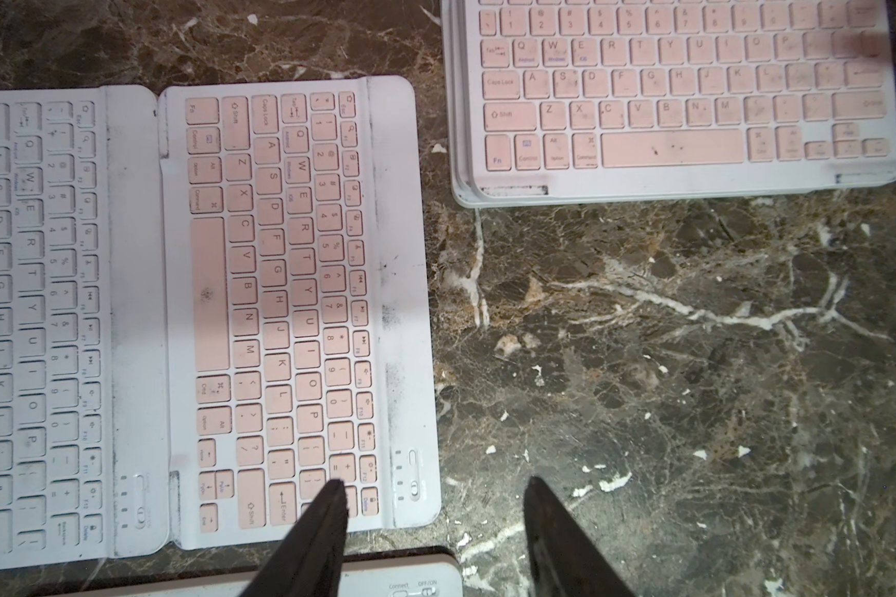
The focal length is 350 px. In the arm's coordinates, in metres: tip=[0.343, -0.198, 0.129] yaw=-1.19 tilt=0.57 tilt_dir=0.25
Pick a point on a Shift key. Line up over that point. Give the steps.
Shift key: pixel (507, 117)
Going straight down, the gripper lands at: (418, 412)
Error right in the image ≈ 0.052 m
Error up in the image ≈ 0.161 m
Image right, in the arm's axes = (cos(yaw), sin(yaw)) = (cos(-1.19), sin(-1.19)) = (0.372, -0.928)
Image up, in the arm's axes = (-sin(yaw), cos(yaw)) = (0.928, 0.372)
Move = error right × image right + error up × image up = 0.052 × (0.372, -0.928) + 0.161 × (0.928, 0.372) = (0.169, 0.012) m
Goal = tip + move = (0.343, -0.198) + (0.169, 0.012) = (0.512, -0.186) m
Length of the move = √(0.169² + 0.012²) = 0.169 m
Lined up to begin with (within 0.02 m)? 0.169 ≥ 0.02, so no
